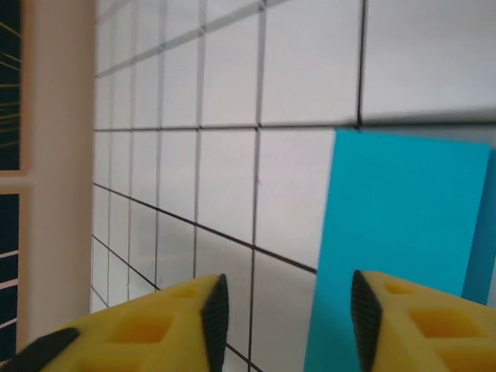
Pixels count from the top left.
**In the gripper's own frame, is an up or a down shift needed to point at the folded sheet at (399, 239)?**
Down.

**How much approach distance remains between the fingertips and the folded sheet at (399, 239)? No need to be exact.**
8 cm.

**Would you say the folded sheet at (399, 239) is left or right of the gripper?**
Right.

